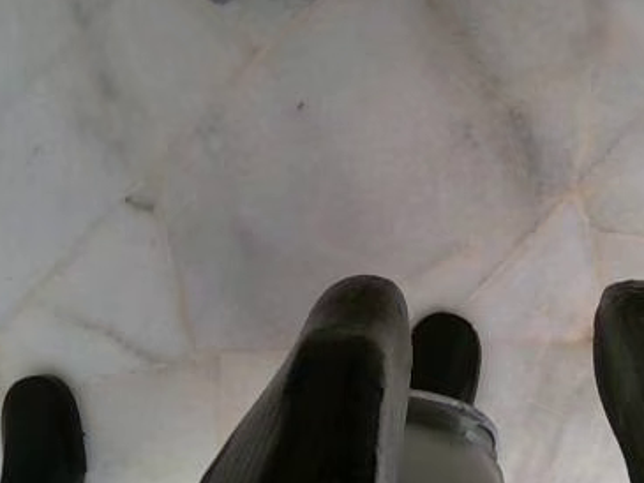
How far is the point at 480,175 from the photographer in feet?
2.105

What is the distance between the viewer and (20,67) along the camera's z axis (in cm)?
75.1

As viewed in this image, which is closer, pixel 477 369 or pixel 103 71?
pixel 477 369

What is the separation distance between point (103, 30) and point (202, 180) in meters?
0.191

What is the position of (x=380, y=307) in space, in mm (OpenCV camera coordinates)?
(7, 8, 86)

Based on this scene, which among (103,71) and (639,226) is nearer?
(639,226)

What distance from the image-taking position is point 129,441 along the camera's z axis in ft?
2.200

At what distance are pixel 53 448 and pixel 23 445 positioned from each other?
0.026m

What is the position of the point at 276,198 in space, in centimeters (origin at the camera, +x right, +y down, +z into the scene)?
(-4.2, -4.1, 67.6)

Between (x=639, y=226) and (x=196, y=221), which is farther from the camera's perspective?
(x=196, y=221)

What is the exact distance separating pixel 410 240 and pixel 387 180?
0.060 metres

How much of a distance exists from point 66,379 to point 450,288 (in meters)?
0.372

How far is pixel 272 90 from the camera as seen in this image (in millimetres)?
692

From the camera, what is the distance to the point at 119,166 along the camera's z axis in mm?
713

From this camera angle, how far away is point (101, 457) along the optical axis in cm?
67.4

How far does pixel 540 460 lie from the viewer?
60.0 cm

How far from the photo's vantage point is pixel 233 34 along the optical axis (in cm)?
70.9

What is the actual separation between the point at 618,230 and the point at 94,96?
521mm

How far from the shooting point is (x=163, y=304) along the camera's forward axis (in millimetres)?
684

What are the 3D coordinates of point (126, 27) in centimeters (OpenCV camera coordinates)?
(-19.4, -21.5, 73.4)

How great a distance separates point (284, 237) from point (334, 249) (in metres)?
0.048
